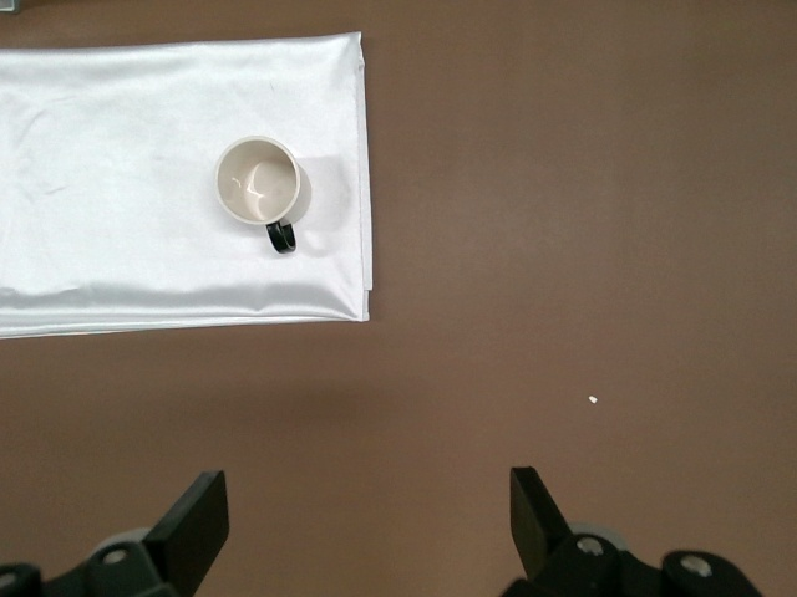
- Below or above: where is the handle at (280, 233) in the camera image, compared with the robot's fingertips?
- above
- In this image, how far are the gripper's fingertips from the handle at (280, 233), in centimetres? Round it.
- 45 cm
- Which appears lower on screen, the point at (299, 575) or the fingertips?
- the point at (299, 575)
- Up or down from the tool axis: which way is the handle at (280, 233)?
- up
